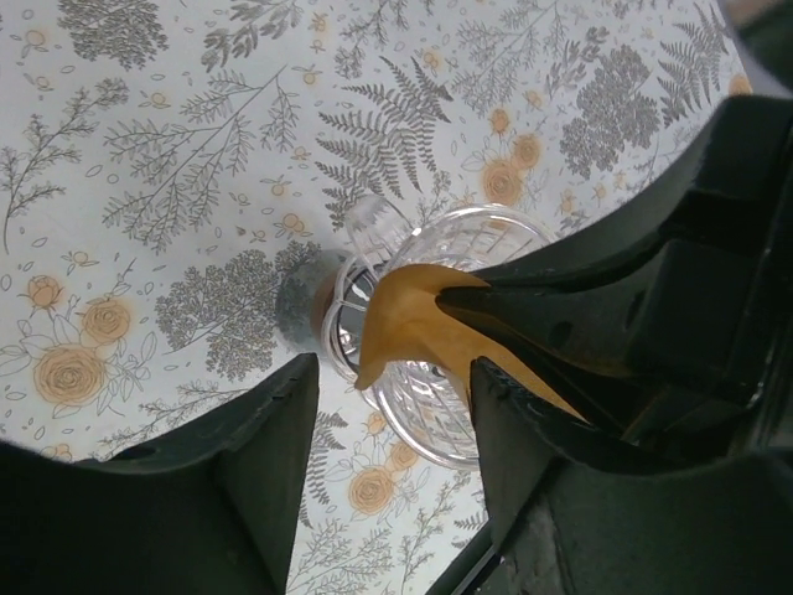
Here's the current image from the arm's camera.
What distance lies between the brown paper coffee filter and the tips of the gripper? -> About 3.3 cm.
